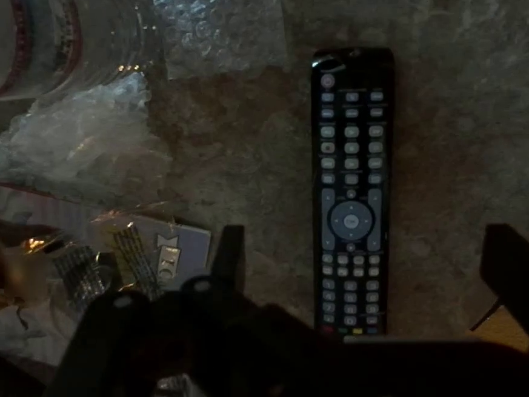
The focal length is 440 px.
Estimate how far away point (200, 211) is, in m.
0.316
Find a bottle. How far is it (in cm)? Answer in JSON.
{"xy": [17, 29], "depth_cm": 16.3}
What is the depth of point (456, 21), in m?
0.261
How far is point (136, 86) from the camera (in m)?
0.263
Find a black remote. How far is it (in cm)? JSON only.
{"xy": [351, 79], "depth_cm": 25.3}
